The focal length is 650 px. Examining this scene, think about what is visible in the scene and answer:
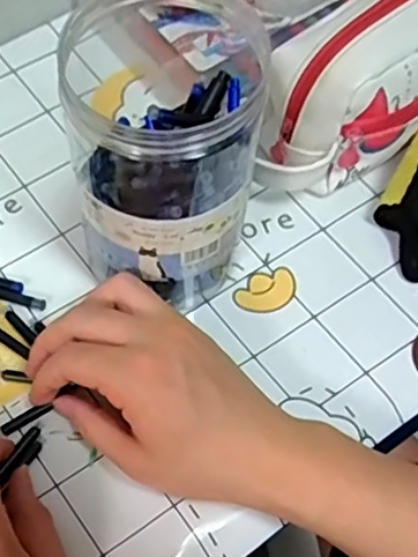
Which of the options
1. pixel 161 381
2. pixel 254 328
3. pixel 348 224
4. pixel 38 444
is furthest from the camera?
pixel 348 224

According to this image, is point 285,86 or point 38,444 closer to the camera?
point 38,444

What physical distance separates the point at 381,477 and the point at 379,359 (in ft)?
0.305

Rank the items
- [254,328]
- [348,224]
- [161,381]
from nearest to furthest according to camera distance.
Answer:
[161,381] → [254,328] → [348,224]

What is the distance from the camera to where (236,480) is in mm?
320

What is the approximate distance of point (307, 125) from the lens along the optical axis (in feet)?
1.460

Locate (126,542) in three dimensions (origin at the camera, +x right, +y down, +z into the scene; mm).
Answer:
(-45, 147, 339)

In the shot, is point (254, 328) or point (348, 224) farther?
point (348, 224)

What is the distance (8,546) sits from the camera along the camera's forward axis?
0.281 meters

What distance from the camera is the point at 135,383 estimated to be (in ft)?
1.044

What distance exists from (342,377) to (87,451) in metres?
0.162

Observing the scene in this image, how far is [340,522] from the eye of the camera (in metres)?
0.321

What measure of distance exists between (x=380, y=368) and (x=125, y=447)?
0.170 m

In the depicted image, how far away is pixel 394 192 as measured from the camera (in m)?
0.467

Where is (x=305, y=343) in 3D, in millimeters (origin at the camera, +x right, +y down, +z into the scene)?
(60, 44, 419)

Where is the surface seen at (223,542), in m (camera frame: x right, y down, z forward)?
(0.009, 0.149, 0.348)

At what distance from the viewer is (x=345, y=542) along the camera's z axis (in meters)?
0.326

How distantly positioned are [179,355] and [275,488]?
83 mm

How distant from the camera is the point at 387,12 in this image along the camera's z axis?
0.440 m

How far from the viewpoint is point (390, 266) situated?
0.455m

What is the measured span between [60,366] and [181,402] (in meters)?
0.071

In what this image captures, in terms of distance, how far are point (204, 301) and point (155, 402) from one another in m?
0.123

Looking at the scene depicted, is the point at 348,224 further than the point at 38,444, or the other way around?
the point at 348,224
